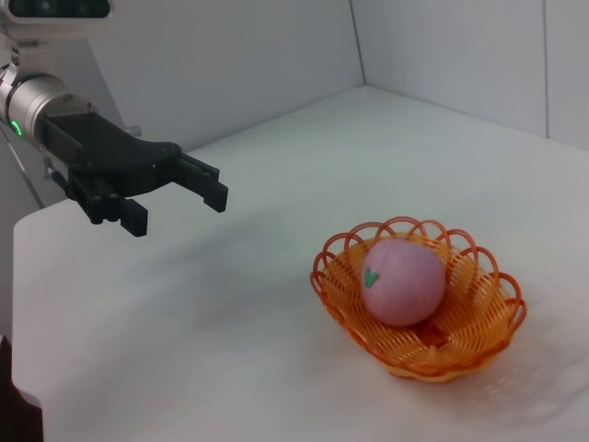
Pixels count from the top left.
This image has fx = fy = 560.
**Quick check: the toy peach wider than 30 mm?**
Yes

